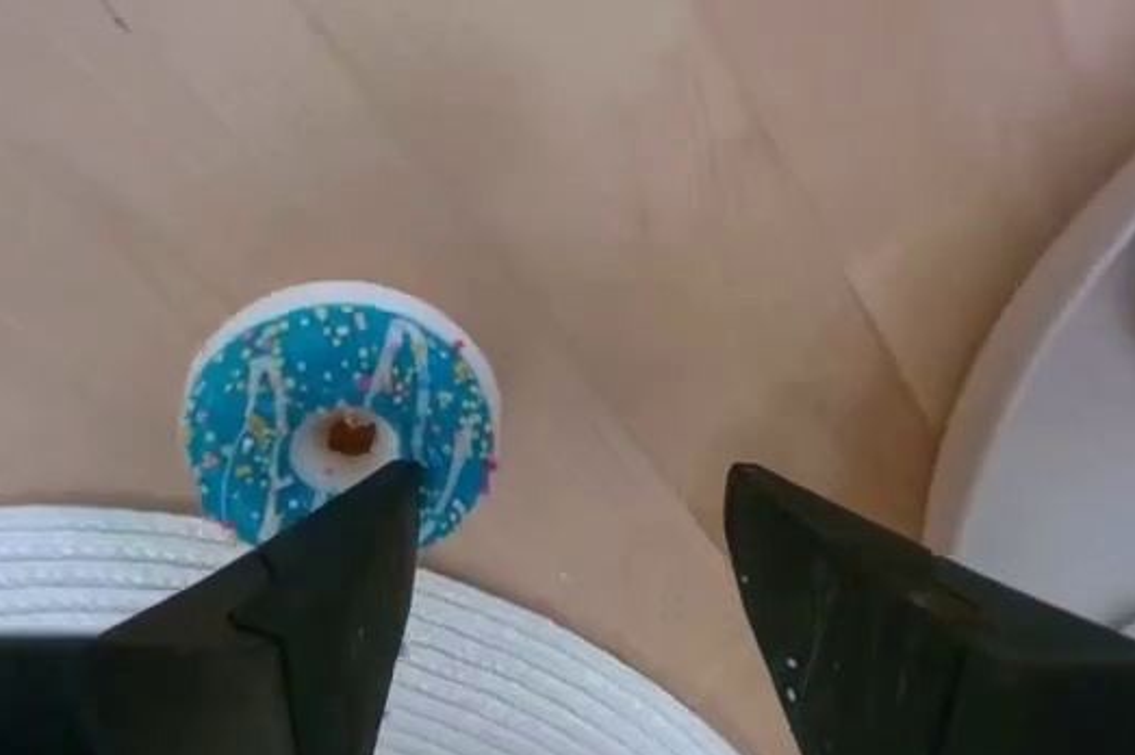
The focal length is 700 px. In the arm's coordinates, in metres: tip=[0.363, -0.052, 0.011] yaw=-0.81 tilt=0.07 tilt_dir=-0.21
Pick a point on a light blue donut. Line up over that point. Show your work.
Light blue donut: pixel (343, 430)
Where the gripper would land: (561, 453)
Offset right in the picture ≈ -0.037 m
Offset up in the picture ≈ 0.009 m
Picture right, in the arm's axes = (cos(yaw), sin(yaw)) = (cos(-0.81), sin(-0.81)) = (0.689, -0.724)
Picture up, in the arm's axes = (-sin(yaw), cos(yaw)) = (0.724, 0.689)
Move = offset right * picture right + offset up * picture up = -0.037 * (0.689, -0.724) + 0.009 * (0.724, 0.689) = (-0.019, 0.033) m
New position = tip + move = (0.363, -0.052) + (-0.019, 0.033) = (0.344, -0.019) m
Length of the move = sqrt((-0.019)^2 + 0.033^2) = 0.038 m
Lined up to begin with (within 0.02 m)? 0.038 >= 0.02, so no
